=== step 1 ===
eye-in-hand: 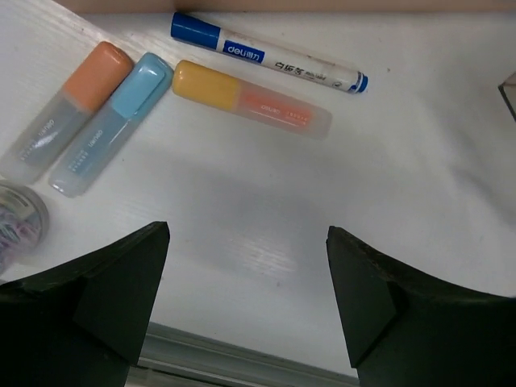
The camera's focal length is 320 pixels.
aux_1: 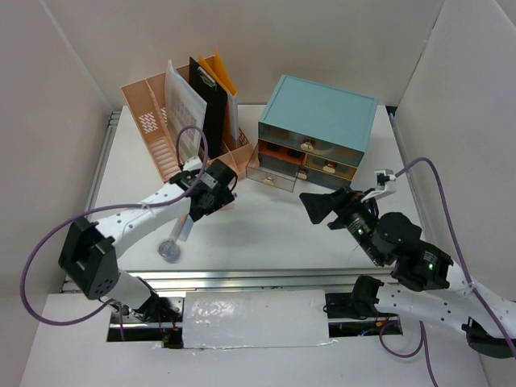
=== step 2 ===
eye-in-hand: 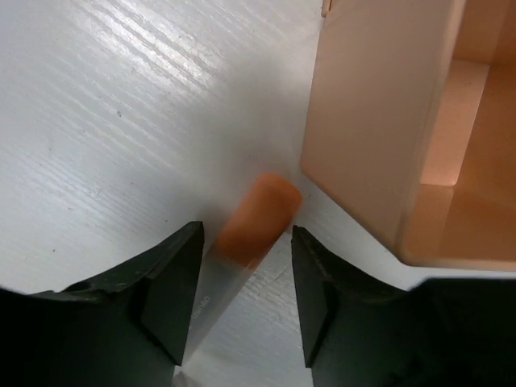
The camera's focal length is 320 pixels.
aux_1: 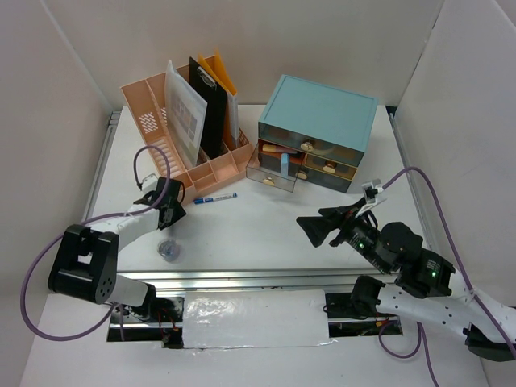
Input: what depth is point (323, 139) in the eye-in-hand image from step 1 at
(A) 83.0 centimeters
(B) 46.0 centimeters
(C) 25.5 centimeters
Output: (C) 25.5 centimeters
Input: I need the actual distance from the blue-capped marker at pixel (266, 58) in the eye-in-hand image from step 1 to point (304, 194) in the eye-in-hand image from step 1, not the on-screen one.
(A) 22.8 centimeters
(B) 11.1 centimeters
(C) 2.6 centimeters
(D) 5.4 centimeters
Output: (B) 11.1 centimeters
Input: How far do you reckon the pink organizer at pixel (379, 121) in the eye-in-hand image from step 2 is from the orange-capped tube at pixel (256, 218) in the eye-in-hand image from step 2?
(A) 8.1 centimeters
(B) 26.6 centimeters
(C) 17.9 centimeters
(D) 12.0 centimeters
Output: (A) 8.1 centimeters
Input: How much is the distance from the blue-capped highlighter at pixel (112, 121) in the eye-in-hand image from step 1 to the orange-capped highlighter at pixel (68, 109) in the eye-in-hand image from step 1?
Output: 2.8 centimeters
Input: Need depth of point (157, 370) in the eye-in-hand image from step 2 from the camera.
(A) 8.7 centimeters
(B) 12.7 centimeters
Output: (A) 8.7 centimeters
